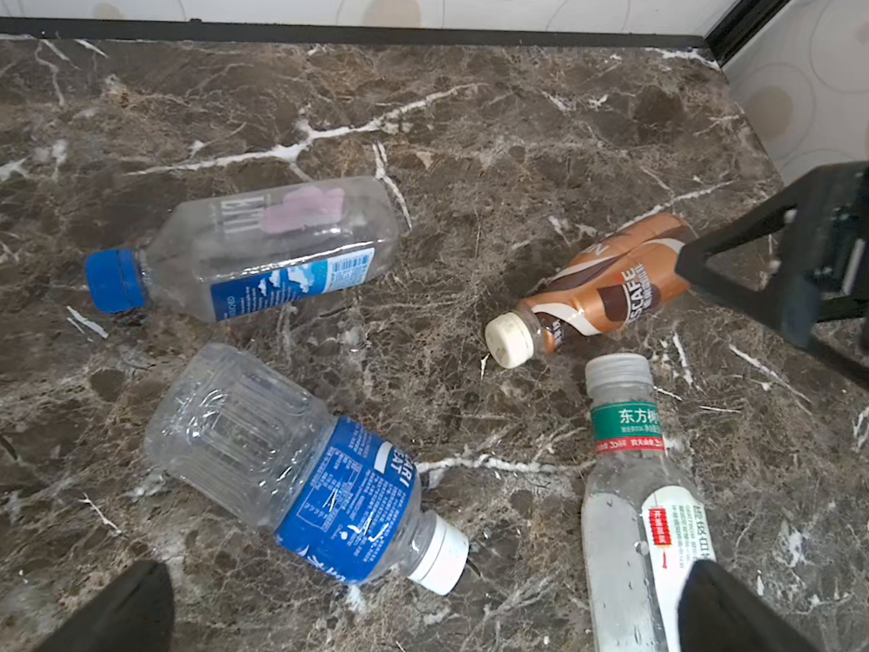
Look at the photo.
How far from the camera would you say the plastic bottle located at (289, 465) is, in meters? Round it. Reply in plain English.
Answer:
The plastic bottle located at (289, 465) lies at roughly 0.23 m from the camera.
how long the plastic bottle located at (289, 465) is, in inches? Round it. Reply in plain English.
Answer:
In the real world, the longest dimension of the plastic bottle located at (289, 465) is about 6 in.
